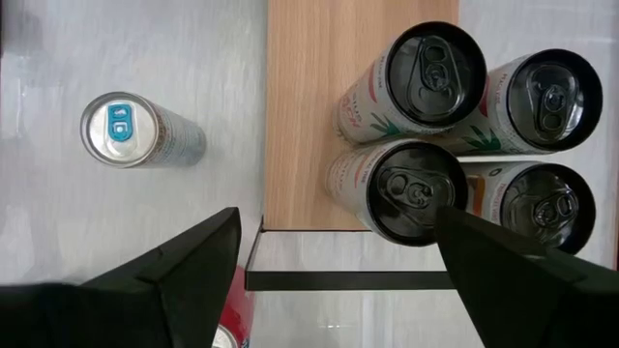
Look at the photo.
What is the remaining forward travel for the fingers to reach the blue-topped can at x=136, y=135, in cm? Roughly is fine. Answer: About 11 cm.
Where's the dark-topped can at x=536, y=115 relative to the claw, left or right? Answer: My answer: right.
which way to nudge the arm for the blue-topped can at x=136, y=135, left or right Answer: Left, no doubt.
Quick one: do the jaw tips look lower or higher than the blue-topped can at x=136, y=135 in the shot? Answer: The jaw tips are lower in the shot.
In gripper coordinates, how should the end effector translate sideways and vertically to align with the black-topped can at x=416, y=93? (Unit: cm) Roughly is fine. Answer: The in-plane displacement from the gripper axis to the black-topped can at x=416, y=93 amounts to 4 cm right and 4 cm up.
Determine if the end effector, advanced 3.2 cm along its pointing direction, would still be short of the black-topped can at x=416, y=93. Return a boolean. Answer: True
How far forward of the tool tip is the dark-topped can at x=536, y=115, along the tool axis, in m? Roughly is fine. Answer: Something like 0.07 m.
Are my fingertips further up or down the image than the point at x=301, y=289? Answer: In the image, the fingertips appear further up.
